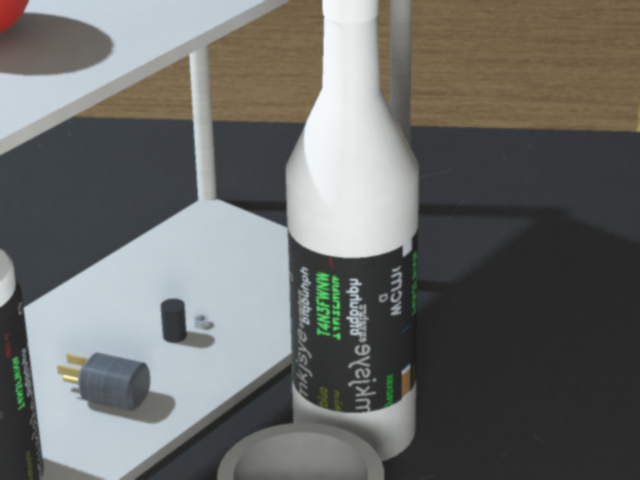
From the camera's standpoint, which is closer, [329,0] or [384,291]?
[329,0]

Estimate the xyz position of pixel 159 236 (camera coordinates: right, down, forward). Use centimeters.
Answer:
(-11.6, -0.3, 132.1)

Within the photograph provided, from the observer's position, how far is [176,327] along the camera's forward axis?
3.939ft

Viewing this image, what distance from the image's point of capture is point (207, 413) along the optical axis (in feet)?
3.75

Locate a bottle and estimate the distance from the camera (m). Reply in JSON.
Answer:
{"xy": [354, 246], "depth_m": 1.025}

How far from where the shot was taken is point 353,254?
102.8cm

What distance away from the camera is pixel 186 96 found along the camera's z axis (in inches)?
127.54

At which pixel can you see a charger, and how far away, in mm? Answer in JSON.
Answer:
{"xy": [108, 379], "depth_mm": 1133}

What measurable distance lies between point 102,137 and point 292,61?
6.248 ft

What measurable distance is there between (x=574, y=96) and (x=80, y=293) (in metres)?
2.07

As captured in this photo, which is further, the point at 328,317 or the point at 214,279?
the point at 214,279

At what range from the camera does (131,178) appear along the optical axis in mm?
1409

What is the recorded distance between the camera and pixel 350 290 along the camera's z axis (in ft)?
3.42

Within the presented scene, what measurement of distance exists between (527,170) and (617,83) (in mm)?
1895

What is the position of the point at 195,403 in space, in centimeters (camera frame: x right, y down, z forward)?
(-7.8, 10.3, 115.1)

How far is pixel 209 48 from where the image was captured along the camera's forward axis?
3.40 metres

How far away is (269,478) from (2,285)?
7.83 inches

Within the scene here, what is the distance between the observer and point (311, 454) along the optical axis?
3.504ft

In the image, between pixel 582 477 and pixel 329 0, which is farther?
pixel 582 477
